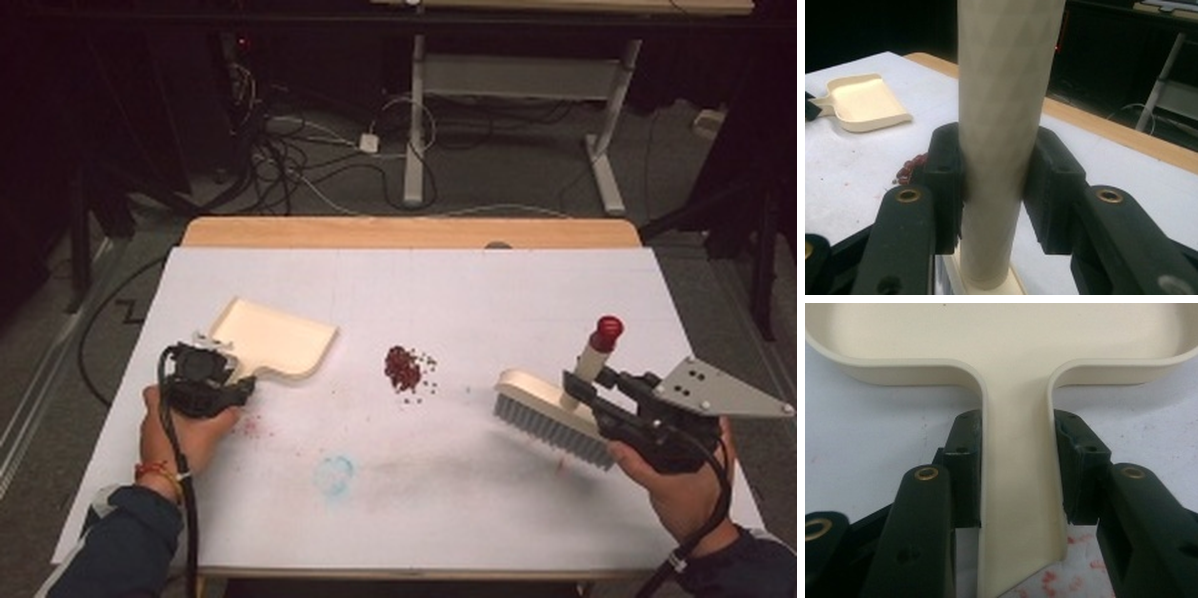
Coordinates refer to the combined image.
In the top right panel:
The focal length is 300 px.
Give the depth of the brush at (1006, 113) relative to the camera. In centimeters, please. approx. 7.5 centimeters
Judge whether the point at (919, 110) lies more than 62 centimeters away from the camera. no
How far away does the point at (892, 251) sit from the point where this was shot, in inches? approx. 2.1 inches
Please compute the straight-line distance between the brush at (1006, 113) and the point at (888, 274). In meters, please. approx. 0.044 meters
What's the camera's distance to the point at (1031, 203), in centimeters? approx. 9.2 centimeters
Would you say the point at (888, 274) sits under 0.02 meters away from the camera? no
